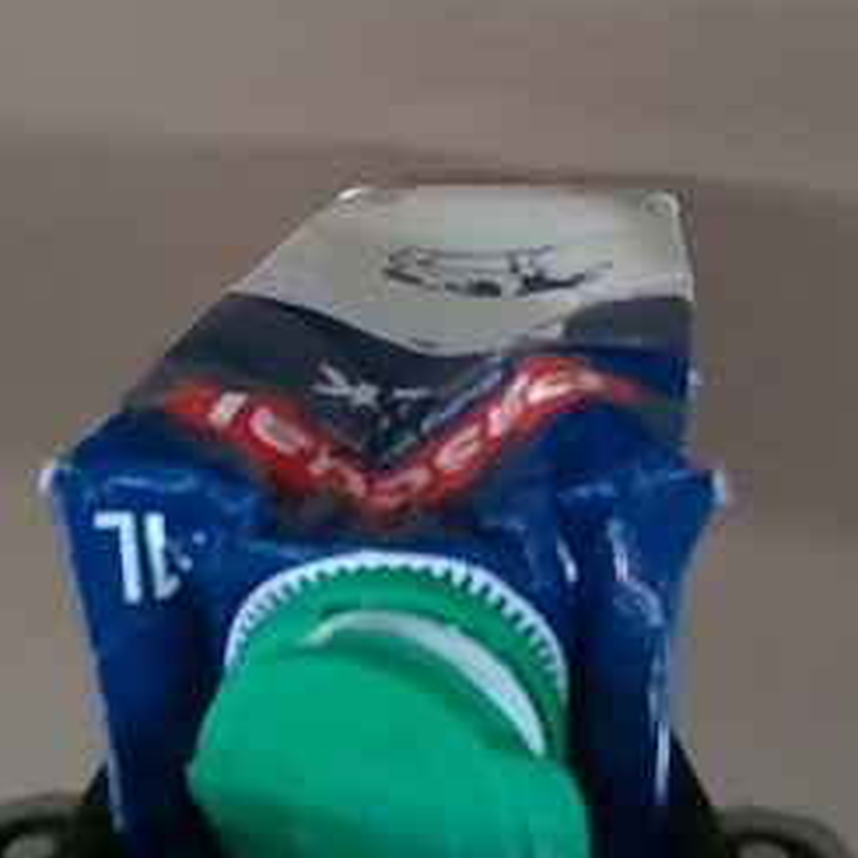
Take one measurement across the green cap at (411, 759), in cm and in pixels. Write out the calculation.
Real size ≈ 3.2 cm
Edges: (194, 759), (562, 759)
Size in pixels = 562 - 194 = 368 px
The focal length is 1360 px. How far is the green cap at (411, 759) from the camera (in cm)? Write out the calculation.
Depth = focal length * real size / size in pixels = 1360 * 3.2 / 368 = 11.8 cm
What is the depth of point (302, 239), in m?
0.278
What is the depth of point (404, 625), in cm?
11.3
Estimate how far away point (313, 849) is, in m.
0.114
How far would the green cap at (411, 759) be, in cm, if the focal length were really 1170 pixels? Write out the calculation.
Depth = focal length * real size / size in pixels = 1170 * 3.2 / 368 = 10.2 cm
